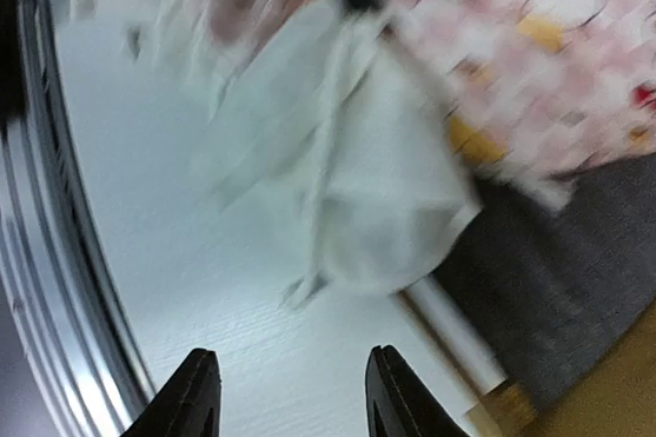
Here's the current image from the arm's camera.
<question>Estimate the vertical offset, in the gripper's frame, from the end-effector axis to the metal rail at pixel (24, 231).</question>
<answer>12.0 centimetres down</answer>
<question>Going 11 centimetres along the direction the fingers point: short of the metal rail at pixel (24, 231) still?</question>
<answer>yes</answer>
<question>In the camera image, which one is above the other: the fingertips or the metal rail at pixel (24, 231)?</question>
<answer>the metal rail at pixel (24, 231)</answer>
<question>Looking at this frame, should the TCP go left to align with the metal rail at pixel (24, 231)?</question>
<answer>yes</answer>
